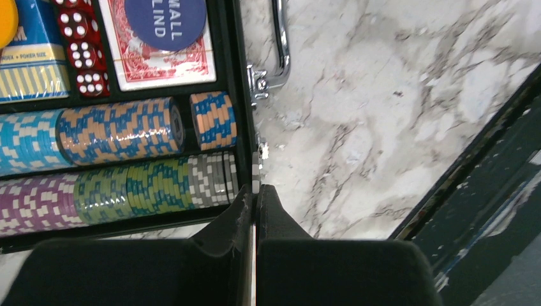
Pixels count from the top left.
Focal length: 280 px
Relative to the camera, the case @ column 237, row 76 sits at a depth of 18.1 cm.
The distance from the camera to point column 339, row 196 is 26.0 cm.
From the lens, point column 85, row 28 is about 17.1 cm away.
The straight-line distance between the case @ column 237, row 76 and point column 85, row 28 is 9.9 cm.
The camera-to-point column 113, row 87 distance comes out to 18.5 cm.
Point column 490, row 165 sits 27.5 cm from the camera.
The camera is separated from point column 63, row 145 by 16.9 cm.
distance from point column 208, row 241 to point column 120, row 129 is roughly 13.2 cm
